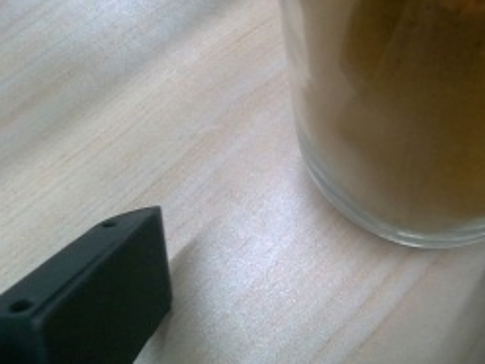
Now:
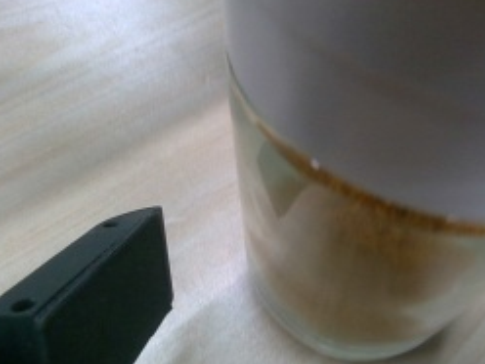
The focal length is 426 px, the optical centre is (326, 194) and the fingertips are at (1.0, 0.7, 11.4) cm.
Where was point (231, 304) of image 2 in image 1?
[289, 208]
